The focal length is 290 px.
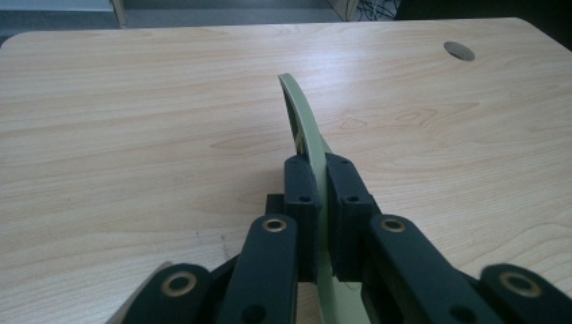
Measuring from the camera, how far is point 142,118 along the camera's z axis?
253 millimetres

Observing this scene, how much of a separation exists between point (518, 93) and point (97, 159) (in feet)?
1.625

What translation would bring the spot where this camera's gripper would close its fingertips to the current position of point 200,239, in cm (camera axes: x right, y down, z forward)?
(-6.9, 4.6, 8.7)

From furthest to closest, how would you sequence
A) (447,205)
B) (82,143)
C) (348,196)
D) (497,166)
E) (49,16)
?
(49,16), (497,166), (447,205), (82,143), (348,196)

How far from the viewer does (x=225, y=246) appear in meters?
0.201

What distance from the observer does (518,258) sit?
0.237 m

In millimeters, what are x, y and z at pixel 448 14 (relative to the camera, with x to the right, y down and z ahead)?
(727, -663, 1300)

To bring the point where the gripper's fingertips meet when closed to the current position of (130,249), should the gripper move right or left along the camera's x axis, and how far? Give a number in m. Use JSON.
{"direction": "left", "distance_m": 0.111}

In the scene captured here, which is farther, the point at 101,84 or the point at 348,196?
the point at 101,84

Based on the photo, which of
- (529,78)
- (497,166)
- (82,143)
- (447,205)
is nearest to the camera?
(82,143)

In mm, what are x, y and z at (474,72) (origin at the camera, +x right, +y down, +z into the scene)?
(261, -125, 403)

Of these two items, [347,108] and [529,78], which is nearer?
[347,108]

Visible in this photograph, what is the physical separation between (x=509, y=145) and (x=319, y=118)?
218 mm

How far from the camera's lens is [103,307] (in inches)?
6.63

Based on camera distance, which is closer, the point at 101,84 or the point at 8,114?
the point at 8,114

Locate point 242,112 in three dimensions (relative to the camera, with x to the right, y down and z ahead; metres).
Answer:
(-0.042, -0.047, 0.278)

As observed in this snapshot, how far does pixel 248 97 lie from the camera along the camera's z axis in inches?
11.45

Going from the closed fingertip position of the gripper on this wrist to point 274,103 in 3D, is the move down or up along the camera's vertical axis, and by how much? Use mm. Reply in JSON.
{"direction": "up", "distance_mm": 66}

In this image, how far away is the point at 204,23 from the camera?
53.36 inches

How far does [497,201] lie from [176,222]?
281 mm

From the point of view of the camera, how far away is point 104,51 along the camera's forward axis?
0.293 meters

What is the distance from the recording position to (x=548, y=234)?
0.846 feet

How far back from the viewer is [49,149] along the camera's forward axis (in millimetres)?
220

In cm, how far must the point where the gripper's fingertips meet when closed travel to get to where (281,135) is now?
15.9

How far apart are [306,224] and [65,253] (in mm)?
180

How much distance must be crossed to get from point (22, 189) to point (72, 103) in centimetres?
8.5

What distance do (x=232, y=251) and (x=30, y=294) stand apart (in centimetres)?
11.5
